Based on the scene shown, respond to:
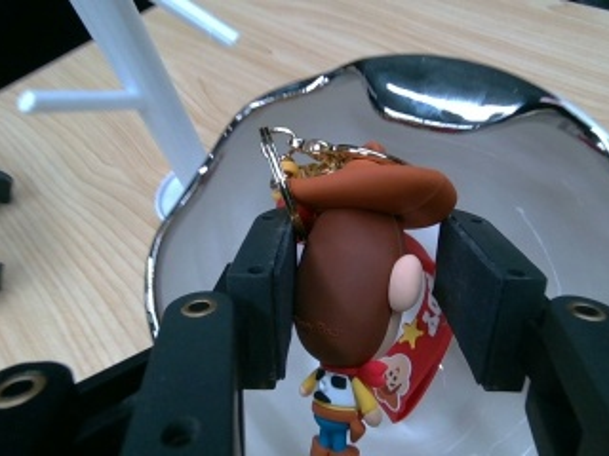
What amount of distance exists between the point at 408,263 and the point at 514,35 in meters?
0.286

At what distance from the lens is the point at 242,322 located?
0.074 meters

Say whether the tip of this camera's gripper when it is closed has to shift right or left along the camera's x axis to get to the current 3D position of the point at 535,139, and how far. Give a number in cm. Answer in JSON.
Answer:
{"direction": "right", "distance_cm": 4.0}

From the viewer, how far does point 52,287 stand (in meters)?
0.238

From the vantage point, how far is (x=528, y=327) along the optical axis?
71 mm

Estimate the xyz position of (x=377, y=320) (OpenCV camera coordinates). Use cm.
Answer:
(1.6, 2.0, 8.7)

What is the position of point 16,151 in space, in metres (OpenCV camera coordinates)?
(-0.214, -0.058, 0.322)

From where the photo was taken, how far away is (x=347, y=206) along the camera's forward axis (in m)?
0.095

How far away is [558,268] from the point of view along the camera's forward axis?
0.112 m

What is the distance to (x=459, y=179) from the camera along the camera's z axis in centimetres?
11.6

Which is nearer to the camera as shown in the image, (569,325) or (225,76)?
(569,325)

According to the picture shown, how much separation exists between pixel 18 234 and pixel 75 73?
0.178 m

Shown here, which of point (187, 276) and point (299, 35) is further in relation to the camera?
point (299, 35)

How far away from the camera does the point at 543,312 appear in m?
0.070

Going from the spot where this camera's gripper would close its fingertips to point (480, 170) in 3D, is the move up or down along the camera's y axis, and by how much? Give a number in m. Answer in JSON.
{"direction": "up", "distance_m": 0.024}

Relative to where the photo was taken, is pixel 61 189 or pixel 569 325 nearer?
pixel 569 325

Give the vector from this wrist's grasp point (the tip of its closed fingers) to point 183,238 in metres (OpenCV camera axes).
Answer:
(-0.054, -0.003, 0.018)

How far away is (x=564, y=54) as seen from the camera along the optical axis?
0.270 metres

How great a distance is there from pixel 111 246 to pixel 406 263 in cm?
20.7

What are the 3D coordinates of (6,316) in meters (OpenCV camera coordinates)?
(-0.159, 0.048, 0.233)

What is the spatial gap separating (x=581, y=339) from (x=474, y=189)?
7.0cm

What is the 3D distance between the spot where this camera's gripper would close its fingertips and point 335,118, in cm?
3.8

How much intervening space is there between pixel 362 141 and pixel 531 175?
49 mm

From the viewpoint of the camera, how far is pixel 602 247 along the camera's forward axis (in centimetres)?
9.6

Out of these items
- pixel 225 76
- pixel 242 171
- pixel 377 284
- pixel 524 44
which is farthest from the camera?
pixel 225 76

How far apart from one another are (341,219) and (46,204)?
0.842 ft

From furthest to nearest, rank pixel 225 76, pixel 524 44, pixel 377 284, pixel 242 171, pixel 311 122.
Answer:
pixel 225 76 → pixel 524 44 → pixel 242 171 → pixel 311 122 → pixel 377 284
